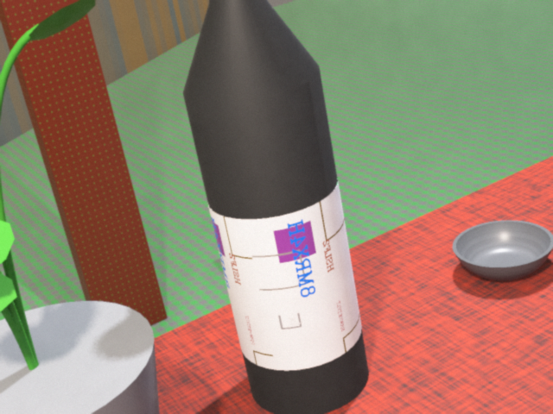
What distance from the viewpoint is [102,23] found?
4.495m

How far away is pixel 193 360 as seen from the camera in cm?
72.8

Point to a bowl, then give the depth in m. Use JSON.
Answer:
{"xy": [504, 248], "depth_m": 0.789}

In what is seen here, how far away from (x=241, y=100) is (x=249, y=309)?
0.149 metres

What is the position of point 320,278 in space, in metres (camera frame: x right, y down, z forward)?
(0.028, 0.046, 0.598)

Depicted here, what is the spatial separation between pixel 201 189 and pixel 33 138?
3.928 ft

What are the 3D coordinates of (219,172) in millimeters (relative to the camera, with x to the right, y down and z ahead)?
(-36, -21, 572)

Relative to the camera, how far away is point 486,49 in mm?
3983

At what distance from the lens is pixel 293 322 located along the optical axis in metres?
0.605

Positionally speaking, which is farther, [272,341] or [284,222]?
[272,341]

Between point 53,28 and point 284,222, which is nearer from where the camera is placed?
point 53,28

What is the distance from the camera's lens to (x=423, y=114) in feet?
11.134

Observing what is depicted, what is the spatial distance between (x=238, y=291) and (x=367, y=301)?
181mm

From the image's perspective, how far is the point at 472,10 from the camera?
4.620m

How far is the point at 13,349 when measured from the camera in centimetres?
54.1

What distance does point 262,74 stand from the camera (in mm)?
543

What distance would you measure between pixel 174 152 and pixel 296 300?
2937mm

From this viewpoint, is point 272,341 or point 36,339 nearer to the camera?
point 36,339
